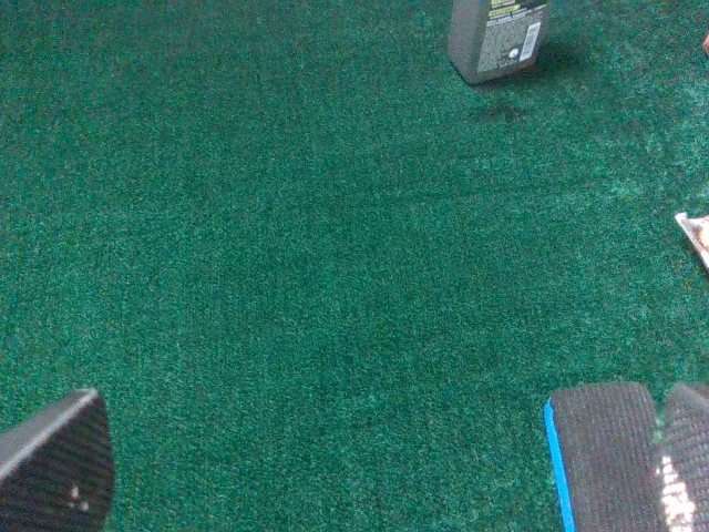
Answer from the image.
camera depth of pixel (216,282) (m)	0.418
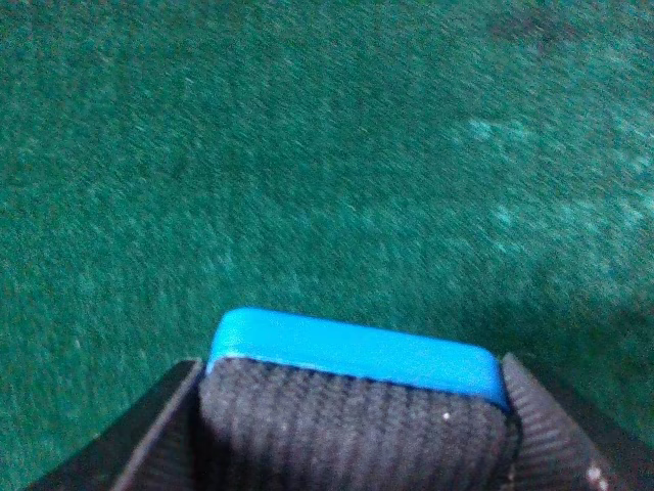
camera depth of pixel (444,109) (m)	0.310
